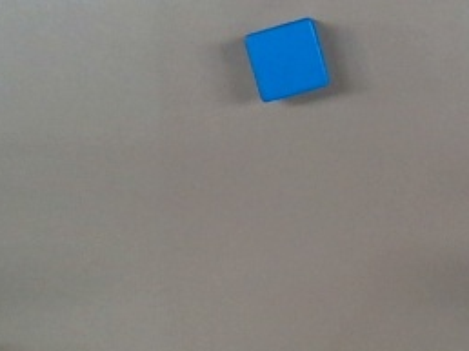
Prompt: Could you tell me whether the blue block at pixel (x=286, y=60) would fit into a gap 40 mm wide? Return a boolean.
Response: false

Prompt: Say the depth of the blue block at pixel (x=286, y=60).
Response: about 49.4 cm

